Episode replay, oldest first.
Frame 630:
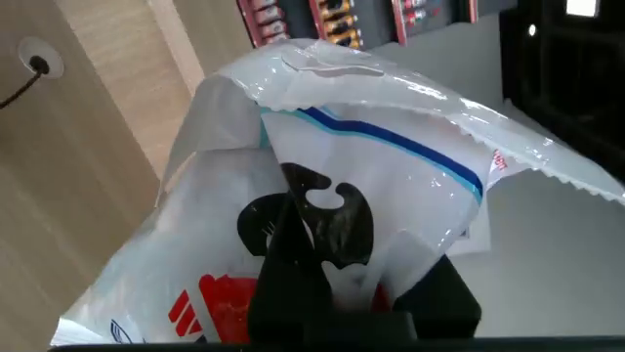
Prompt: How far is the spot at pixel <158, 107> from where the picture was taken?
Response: 528 mm

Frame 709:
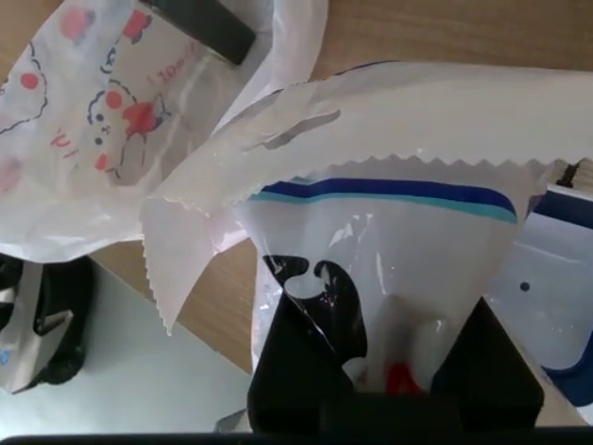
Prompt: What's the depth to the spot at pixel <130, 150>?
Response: 432 mm

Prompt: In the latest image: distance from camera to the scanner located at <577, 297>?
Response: 163 mm

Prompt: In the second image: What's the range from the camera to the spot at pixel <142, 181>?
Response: 416 mm

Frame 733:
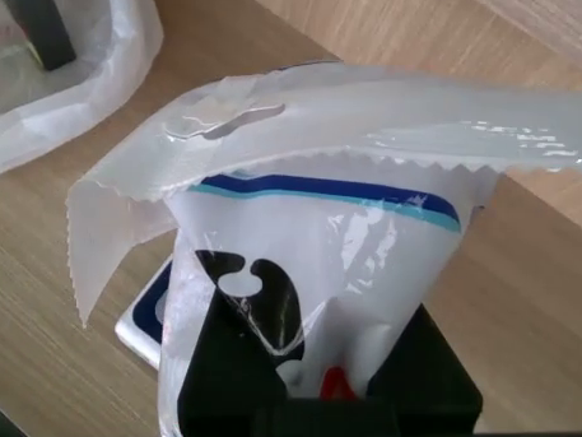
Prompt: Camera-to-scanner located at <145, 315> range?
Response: 285 mm

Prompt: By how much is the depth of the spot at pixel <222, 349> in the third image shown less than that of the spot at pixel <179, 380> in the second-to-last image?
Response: 1330 mm

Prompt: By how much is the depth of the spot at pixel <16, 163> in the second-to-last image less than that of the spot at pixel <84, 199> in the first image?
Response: 117 mm

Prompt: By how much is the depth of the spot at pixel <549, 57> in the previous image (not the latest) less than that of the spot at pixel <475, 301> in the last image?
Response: 166 mm

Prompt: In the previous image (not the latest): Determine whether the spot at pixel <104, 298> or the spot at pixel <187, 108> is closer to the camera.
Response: The spot at pixel <187, 108>

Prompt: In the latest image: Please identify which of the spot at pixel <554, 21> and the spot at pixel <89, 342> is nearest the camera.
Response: The spot at pixel <554, 21>

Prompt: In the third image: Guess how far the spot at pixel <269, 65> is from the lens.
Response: 454 mm

